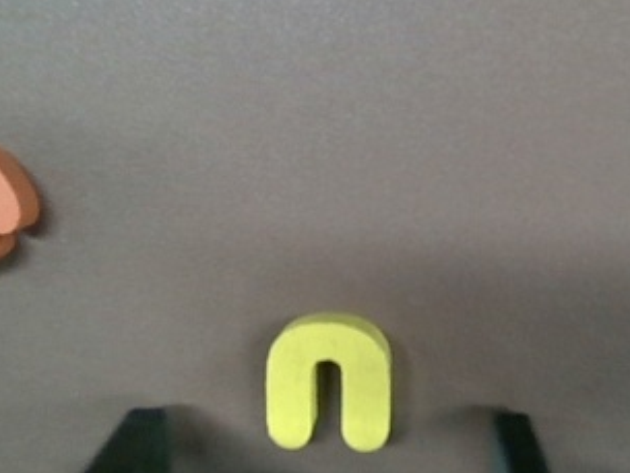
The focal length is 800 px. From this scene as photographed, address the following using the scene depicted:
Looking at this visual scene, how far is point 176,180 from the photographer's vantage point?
0.158 m

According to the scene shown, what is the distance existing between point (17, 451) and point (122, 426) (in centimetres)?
3.2

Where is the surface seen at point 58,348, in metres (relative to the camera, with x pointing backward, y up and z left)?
(-0.167, -0.022, 0.051)

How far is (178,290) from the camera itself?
16.1cm

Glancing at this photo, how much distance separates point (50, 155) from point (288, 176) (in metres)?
0.048

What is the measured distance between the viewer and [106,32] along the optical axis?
156 mm

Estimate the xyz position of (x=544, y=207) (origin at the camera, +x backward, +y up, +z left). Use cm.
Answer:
(-14.8, 0.5, -4.3)

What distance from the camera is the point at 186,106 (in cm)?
15.6

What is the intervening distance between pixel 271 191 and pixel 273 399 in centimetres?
3.9

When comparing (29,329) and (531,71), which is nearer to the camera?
(531,71)

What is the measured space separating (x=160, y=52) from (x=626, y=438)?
116 millimetres

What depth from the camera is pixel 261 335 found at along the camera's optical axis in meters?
0.160

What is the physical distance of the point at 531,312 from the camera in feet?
0.495

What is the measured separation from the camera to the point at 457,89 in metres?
0.147

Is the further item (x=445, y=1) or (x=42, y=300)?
(x=42, y=300)

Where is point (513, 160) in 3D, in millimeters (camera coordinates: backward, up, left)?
(-147, 14, -37)

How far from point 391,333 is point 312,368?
0.017m

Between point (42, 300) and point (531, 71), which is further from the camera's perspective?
point (42, 300)

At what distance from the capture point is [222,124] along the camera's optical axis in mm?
155

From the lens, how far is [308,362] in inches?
6.00
